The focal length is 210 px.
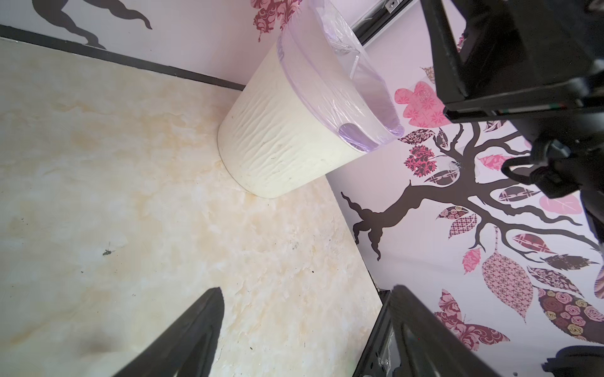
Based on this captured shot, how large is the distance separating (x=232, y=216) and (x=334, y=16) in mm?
404

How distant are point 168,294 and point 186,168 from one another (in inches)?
7.49

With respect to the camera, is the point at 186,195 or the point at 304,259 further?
the point at 304,259

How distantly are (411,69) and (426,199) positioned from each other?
35.2cm

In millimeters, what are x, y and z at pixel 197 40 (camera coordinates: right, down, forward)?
(-233, -279, 453)

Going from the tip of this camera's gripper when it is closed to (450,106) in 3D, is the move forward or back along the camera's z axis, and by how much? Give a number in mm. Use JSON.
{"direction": "forward", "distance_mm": 63}

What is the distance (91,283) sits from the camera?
242 millimetres

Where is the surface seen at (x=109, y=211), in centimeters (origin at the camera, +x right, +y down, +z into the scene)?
(-25.9, 4.0, 27.8)

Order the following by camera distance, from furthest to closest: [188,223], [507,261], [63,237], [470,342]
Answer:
1. [470,342]
2. [507,261]
3. [188,223]
4. [63,237]

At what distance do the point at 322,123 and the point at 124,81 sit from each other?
35.1 centimetres

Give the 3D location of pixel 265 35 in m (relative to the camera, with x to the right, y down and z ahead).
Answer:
(-0.103, -0.339, 0.532)

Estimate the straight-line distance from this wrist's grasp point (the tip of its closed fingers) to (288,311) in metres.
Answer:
0.374

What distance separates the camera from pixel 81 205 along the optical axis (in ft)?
0.857

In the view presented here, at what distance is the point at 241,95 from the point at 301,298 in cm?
39.5

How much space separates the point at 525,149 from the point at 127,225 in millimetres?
794

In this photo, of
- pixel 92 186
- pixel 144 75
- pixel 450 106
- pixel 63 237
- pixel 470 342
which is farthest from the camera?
pixel 470 342

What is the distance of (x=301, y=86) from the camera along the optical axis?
271mm

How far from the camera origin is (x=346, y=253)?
0.632 meters

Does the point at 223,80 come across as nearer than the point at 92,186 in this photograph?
No

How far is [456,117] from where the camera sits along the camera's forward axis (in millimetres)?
169

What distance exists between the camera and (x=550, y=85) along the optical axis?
103mm

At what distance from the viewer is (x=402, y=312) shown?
84 mm

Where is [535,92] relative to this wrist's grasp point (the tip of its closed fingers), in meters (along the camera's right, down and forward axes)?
(0.123, -0.094, 0.017)

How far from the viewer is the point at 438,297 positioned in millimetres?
641

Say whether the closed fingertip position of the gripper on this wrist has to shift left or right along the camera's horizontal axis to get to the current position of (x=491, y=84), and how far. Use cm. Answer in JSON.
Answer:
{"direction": "right", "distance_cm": 12.0}

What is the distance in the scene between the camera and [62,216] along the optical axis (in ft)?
0.809
